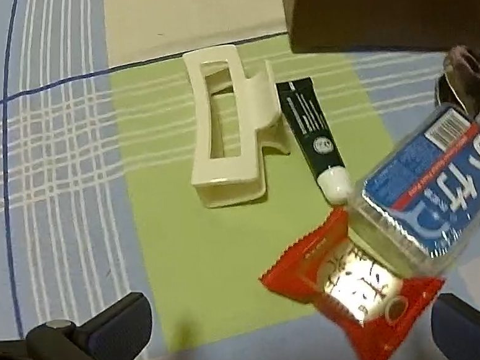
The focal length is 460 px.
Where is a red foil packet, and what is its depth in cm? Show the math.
Location: (322, 271)
Edges: (301, 238), (409, 330)
Size in pixels = sqrt((409 - 301)^2 + (330 - 238)^2) = 142 px
Physical size ≈ 6.5 cm
Depth = focal length * physical size / size in pixels = 460 * 6.5 / 142 = 21.1 cm
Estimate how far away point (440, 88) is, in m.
0.260
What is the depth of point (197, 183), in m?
0.207
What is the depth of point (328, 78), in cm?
27.4
